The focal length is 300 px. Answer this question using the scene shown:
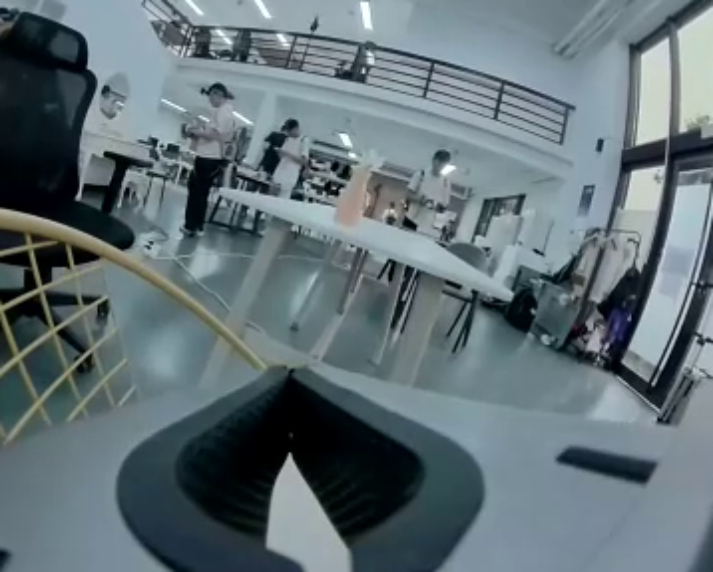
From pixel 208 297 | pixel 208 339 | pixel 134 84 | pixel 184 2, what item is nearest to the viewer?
pixel 208 339

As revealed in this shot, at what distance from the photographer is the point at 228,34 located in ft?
15.007

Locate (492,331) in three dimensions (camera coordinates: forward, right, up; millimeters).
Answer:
(3514, 1581, -560)

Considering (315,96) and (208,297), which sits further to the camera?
(315,96)

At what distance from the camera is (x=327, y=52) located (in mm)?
4667

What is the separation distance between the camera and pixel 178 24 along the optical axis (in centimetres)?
396.1

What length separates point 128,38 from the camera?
2.096 m

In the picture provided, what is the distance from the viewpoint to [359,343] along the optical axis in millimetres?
2019

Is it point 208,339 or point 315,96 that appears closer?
point 208,339

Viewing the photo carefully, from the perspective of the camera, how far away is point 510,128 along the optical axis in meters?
4.613

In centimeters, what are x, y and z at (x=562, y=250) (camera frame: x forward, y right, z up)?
(454.9, 334.4, 44.1)

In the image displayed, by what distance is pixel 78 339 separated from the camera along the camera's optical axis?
74.9 centimetres

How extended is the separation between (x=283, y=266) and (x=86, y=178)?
264.3cm

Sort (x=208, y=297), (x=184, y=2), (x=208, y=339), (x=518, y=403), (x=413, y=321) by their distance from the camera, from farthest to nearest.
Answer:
1. (x=184, y=2)
2. (x=518, y=403)
3. (x=208, y=297)
4. (x=208, y=339)
5. (x=413, y=321)

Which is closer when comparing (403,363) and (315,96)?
(403,363)

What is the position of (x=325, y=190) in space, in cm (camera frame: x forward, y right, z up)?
(538.6, -54.8, 178.7)

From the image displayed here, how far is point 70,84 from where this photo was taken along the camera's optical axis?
2.086ft

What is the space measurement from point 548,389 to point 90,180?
5098 mm

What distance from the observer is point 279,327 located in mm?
1751

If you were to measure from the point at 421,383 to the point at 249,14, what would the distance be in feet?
24.248

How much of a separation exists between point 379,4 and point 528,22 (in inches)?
118.04

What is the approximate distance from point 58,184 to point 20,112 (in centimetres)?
31.3

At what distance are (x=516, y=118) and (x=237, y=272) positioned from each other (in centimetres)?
534.3
